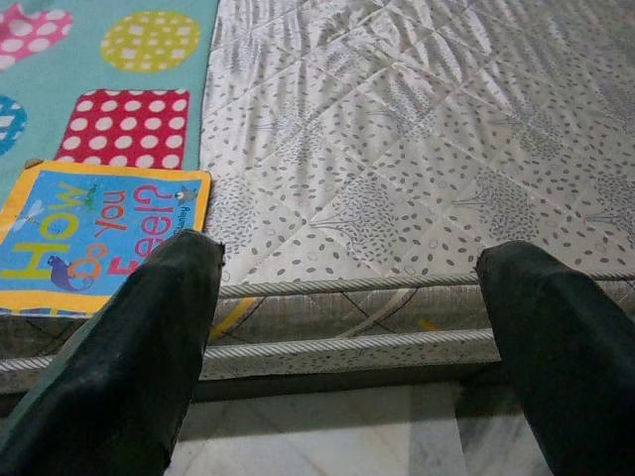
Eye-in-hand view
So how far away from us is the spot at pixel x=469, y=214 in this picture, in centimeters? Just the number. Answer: 43.2
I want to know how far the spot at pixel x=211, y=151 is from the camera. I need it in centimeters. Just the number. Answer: 46.0
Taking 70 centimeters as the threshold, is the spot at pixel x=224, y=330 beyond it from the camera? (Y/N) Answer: N
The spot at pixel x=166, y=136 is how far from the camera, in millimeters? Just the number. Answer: 465
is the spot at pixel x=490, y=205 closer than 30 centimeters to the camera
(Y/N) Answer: N
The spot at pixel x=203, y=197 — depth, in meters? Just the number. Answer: 0.414
